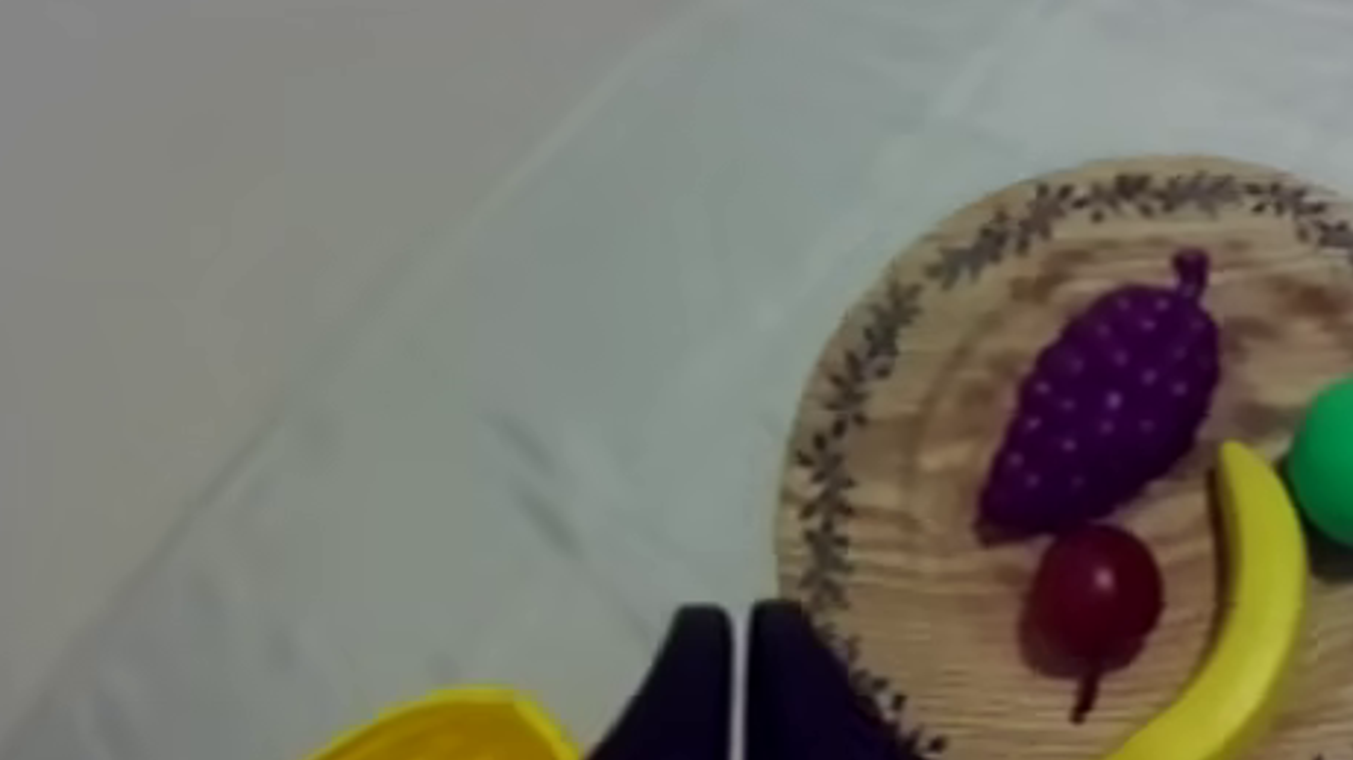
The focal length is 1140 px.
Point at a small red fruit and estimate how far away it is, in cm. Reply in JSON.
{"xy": [1093, 603], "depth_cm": 39.1}
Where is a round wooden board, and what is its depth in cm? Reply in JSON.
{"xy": [1333, 303], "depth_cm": 44.6}
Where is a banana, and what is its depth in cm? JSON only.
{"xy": [1175, 755], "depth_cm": 36.0}
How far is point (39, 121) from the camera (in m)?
0.461
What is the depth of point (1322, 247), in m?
0.457
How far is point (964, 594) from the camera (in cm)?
45.2
